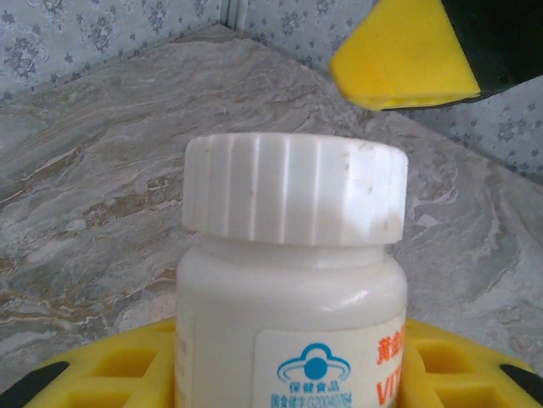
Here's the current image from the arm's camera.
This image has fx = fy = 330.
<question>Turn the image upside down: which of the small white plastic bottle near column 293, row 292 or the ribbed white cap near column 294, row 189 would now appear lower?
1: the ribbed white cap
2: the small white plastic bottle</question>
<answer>1</answer>
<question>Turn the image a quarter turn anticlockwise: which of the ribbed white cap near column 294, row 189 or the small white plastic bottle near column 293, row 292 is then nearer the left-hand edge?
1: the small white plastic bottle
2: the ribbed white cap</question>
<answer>2</answer>
